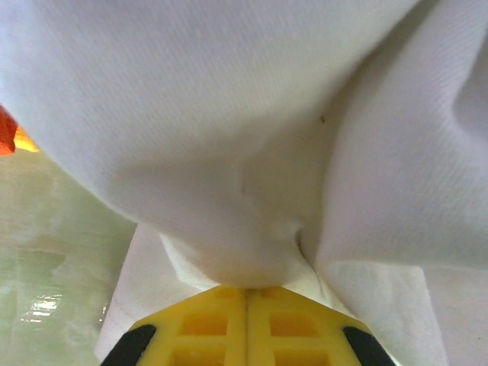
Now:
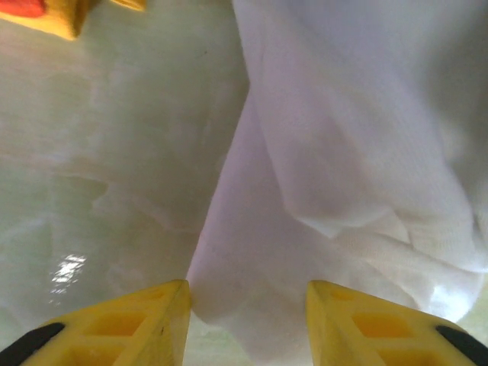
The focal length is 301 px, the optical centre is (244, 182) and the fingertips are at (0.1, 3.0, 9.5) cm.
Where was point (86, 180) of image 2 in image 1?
[48, 253]
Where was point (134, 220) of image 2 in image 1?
[88, 284]
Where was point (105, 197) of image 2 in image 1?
[63, 266]
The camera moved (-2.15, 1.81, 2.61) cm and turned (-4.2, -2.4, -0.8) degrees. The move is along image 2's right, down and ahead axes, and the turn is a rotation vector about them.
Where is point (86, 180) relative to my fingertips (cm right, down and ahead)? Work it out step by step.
Match in image 1: (48, 253)
Lens distortion: small
Corrected for the turn = (48, 253) rotated by (4.2, 2.4, 0.8) degrees = (67, 226)
Shift in y = 226 − 180 = 46 px
Pixels from centre = 226 − 182 = 44 px
Depth = (focal length × move down − pixels from centre × move ahead) / shift = (301 × 1.81 − 44 × 2.61) / 46 = (544.81 − 114.84) / 46 = 429.97 / 46 = 9.3 cm
Right of the camera = (x − centre x) × depth / focal length = (86 − 244) × 9.3 / 301 = -4.9 cm
Down from the camera = (y − centre y) × depth / focal length = (180 − 182) × 9.3 / 301 = -0.1 cm
Offset = (right, down, depth) − fingertips = (-4.9, -0.1, 9.3) − (0.1, 3.0, 9.5) = (-5.0, -3.1, -0.2) cm
Would the fingertips close on that exact spot? no
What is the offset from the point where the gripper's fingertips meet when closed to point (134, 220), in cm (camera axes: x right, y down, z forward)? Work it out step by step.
Match in image 1: (88, 284)
Lens distortion: small
Corrected for the turn = (88, 284) rotated by (4.2, 2.4, 0.8) degrees = (106, 256)
Shift in y = 256 − 220 = 36 px
Pixels from centre = 256 − 182 = 74 px
Depth = (focal length × move down − pixels from centre × move ahead) / shift = (301 × 1.81 − 74 × 2.61) / 36 = (544.81 − 193.14) / 36 = 351.67 / 36 = 9.8 cm
Right of the camera = (x − centre x) × depth / focal length = (134 − 244) × 9.8 / 301 = -3.6 cm
Down from the camera = (y − centre y) × depth / focal length = (220 − 182) × 9.8 / 301 = 1.2 cm
Offset = (right, down, depth) − fingertips = (-3.6, 1.2, 9.8) − (0.1, 3.0, 9.5) = (-3.7, -1.8, 0.3) cm
Would the fingertips close on that exact spot? maybe
